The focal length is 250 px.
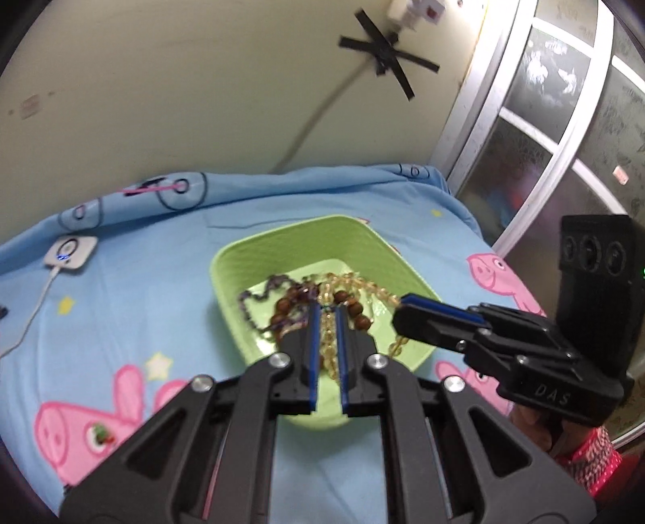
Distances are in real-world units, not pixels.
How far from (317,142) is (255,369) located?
14.11 inches

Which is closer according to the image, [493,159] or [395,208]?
[395,208]

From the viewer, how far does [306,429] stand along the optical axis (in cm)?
16.1

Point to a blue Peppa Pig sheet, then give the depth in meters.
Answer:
(133, 306), 0.190 meters

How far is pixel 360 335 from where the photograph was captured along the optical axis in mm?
96

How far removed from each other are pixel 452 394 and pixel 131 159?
35.9 cm

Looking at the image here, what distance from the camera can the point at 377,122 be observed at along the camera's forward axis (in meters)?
0.383

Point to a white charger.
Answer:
(71, 252)

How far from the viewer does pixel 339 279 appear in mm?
255

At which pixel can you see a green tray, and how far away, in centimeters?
[237, 258], 21.6 centimeters

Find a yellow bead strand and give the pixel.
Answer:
(329, 346)

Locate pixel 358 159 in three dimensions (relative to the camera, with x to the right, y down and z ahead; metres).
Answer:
(0.061, -0.178, 0.428)

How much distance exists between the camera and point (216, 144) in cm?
27.9

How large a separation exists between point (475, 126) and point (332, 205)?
415 mm

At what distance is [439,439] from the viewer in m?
0.055

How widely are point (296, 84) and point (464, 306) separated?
36.6 cm

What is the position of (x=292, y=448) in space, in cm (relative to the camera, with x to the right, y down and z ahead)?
(-2.6, 14.8, 14.8)

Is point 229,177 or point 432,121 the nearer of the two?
point 229,177

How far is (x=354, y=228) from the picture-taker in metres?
0.274

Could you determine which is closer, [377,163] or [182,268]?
[182,268]

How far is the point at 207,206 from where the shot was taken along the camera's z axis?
0.291m
